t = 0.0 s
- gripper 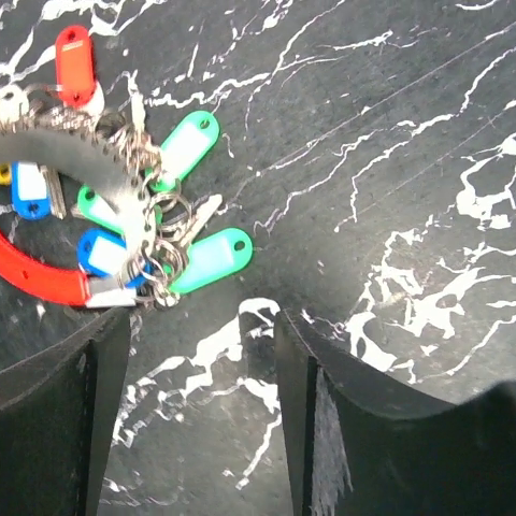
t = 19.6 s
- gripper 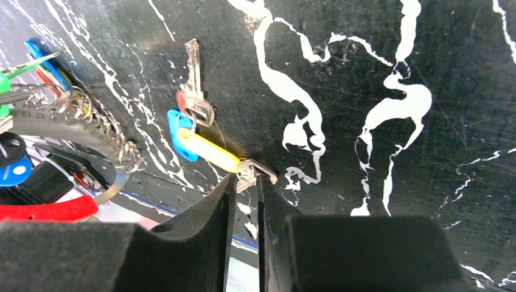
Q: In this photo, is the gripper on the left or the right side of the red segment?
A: Right.
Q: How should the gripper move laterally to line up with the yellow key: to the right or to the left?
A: Left.
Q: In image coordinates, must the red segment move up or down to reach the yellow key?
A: Up.
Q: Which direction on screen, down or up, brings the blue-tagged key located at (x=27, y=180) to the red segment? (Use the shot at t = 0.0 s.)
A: Down.
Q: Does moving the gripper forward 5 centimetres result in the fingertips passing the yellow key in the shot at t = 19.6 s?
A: Yes.
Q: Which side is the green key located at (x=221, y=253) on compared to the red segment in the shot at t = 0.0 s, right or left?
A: Right.
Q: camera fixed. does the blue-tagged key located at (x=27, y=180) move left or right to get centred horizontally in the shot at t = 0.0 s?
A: Right.
